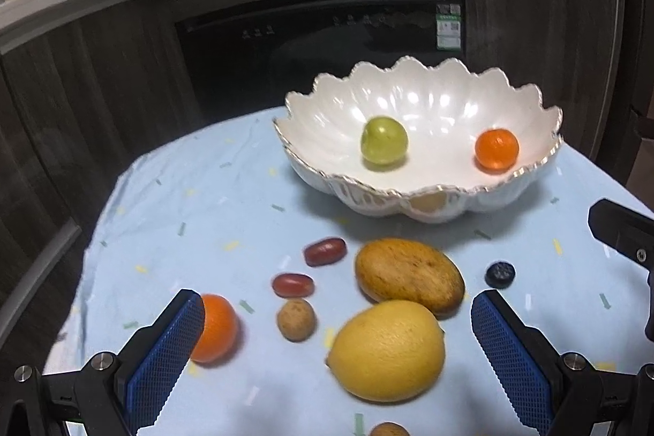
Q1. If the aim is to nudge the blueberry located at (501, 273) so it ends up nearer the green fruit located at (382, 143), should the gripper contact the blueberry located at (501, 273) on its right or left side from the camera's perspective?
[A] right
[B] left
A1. [A]

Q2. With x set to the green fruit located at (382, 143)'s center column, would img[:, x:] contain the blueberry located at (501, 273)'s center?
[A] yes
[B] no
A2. [A]

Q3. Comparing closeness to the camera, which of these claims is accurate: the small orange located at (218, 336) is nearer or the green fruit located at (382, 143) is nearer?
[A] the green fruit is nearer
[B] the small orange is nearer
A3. [B]

